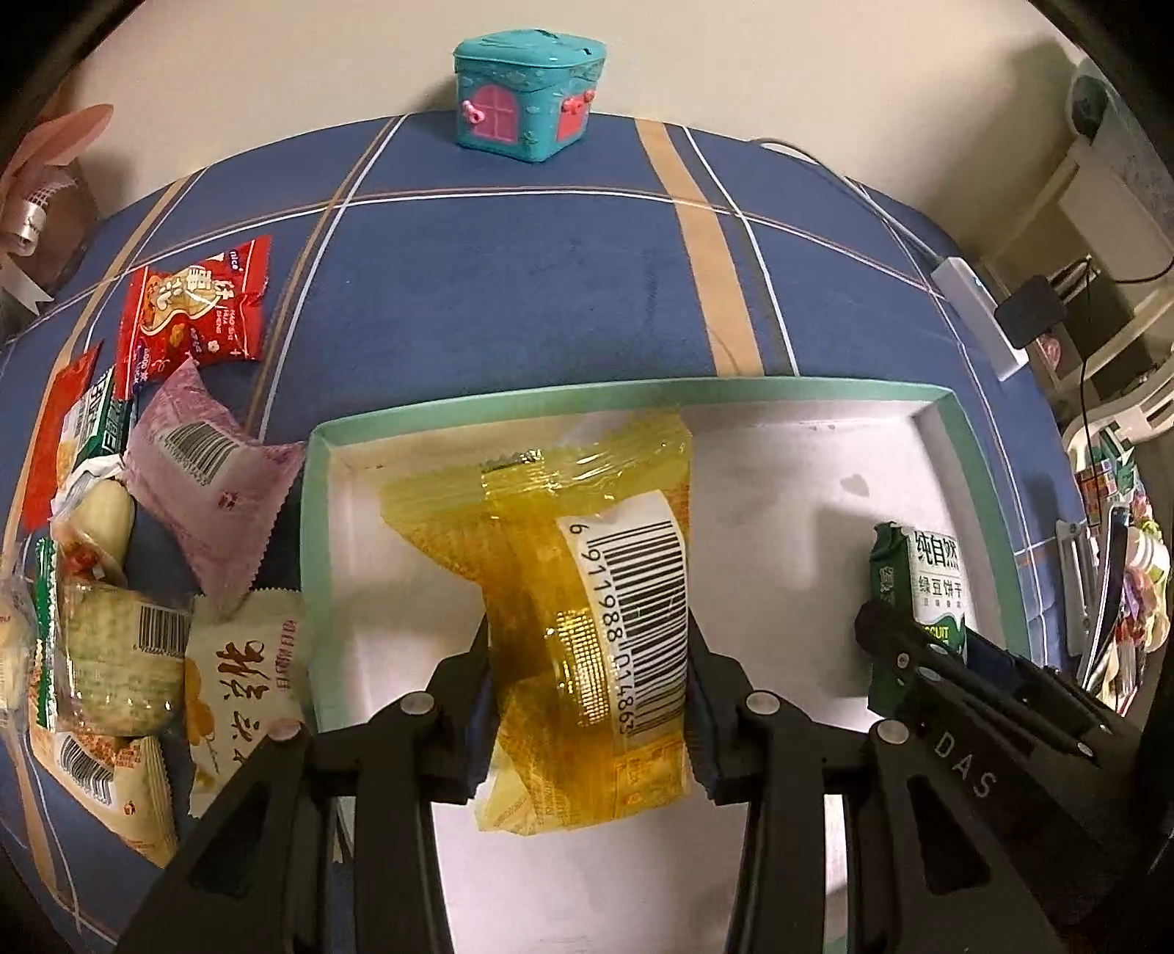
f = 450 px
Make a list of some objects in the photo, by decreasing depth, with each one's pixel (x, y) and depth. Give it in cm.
- white tray: [792, 479], 17.0 cm
- green biscuit packet: [919, 573], 13.2 cm
- beige snack packet: [246, 673], 10.2 cm

